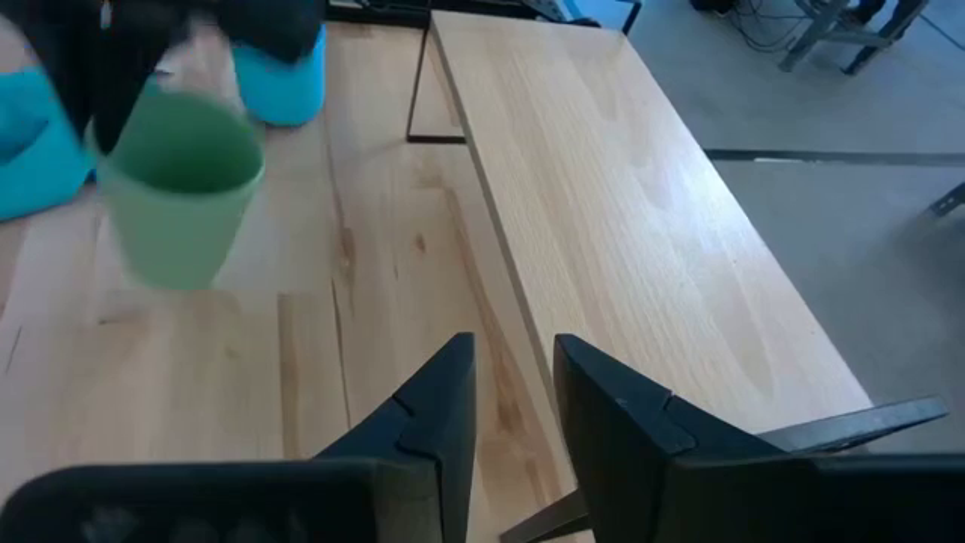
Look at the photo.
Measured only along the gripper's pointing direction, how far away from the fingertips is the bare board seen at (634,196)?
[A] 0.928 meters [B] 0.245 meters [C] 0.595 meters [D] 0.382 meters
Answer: [B] 0.245 meters
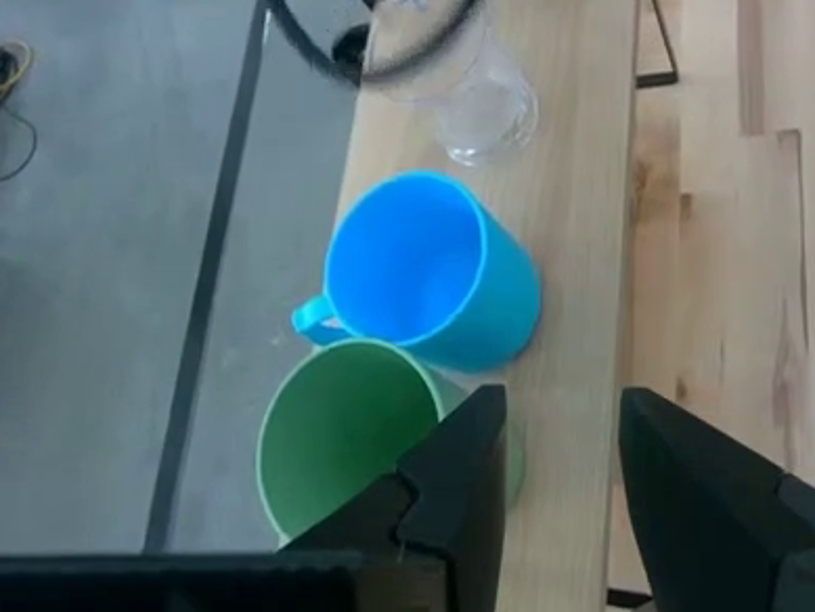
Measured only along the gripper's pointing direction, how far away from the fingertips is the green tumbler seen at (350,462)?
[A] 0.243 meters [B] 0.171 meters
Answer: [B] 0.171 meters
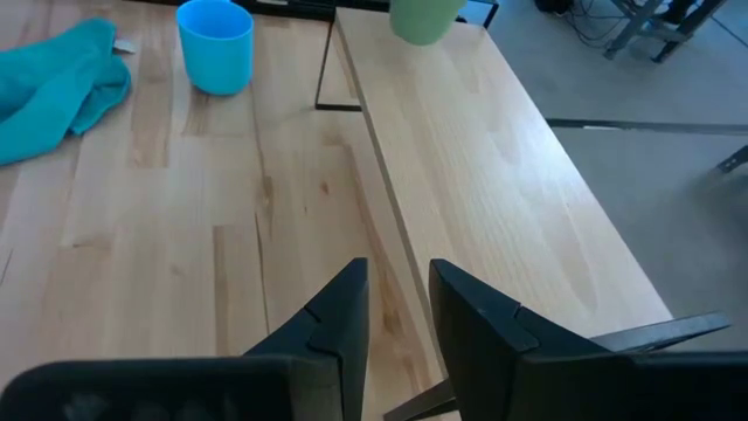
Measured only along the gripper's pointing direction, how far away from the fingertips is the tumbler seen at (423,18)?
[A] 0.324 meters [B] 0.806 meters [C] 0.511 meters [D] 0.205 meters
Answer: [A] 0.324 meters
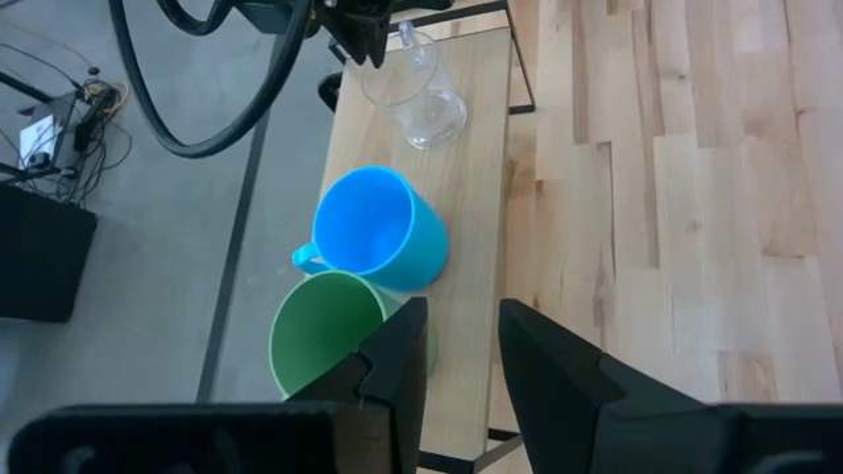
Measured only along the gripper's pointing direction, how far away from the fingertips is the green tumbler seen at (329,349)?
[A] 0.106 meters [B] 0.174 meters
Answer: [B] 0.174 meters
